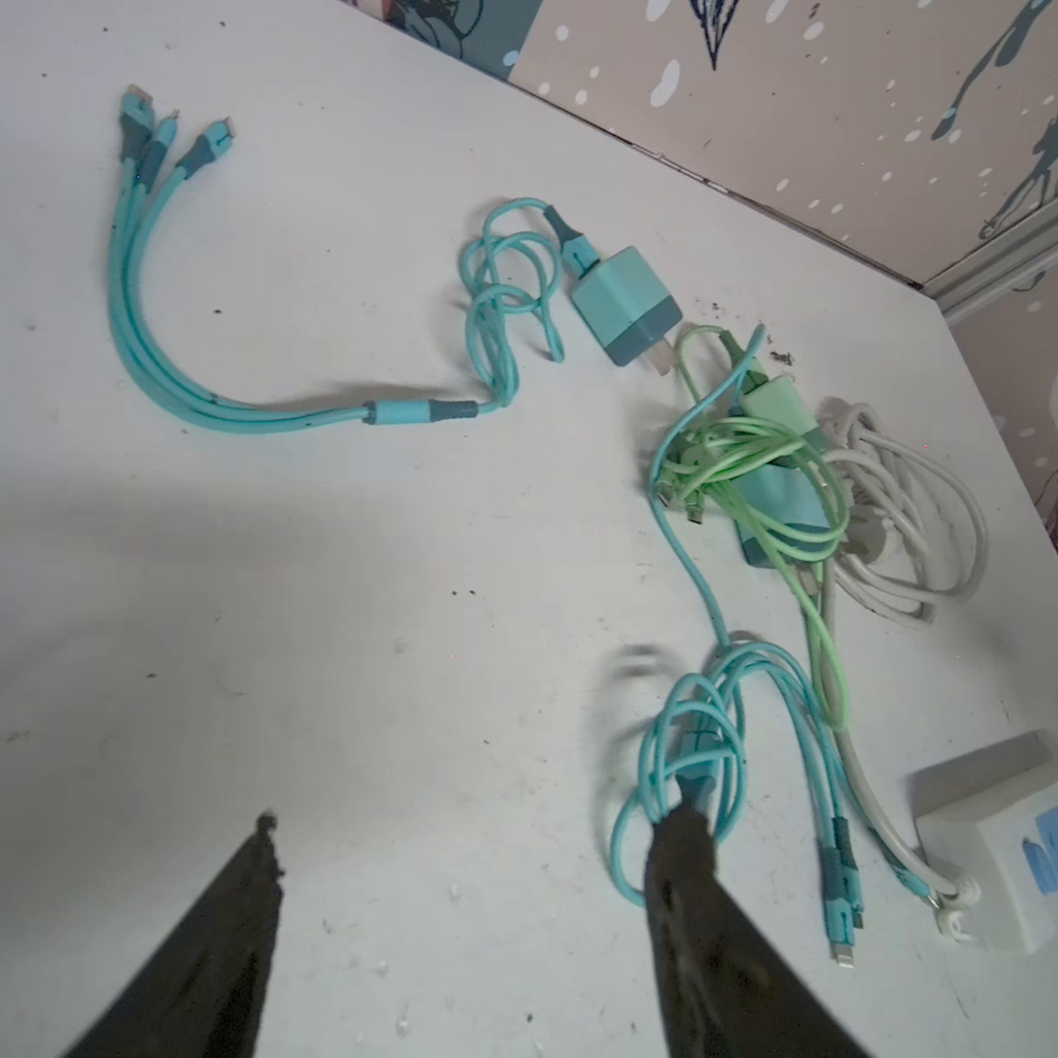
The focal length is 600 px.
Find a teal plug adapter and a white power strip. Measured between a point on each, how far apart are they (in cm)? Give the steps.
Teal plug adapter: at (623, 302), depth ~ 29.2 cm
White power strip: at (1046, 839), depth ~ 29.4 cm
Offset across the image ~ 32.6 cm
Depth offset = 29.4 - 29.2 = 0.2 cm
Distance = sqrt(offset across the image**2 + depth offset**2) = sqrt(32.6**2 + 0.2**2) = 32.6 cm
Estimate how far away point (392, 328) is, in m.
0.246
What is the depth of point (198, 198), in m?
0.224
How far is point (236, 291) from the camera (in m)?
0.217
